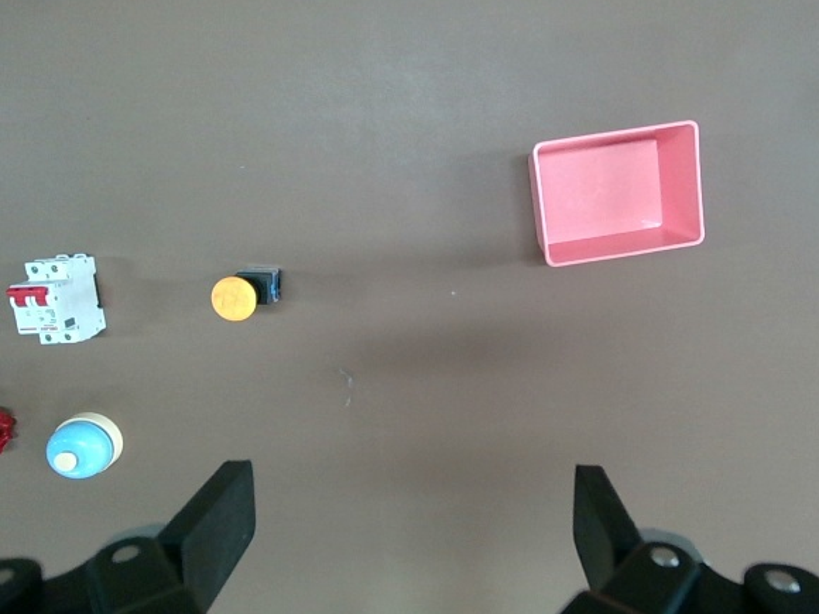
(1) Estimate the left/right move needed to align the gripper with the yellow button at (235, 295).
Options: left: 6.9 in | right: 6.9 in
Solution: left: 6.9 in
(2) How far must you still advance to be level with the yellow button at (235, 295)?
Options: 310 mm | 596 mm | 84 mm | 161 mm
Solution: 310 mm
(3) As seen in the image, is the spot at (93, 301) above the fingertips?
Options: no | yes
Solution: yes
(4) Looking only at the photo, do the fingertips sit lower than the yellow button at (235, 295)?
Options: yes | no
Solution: yes
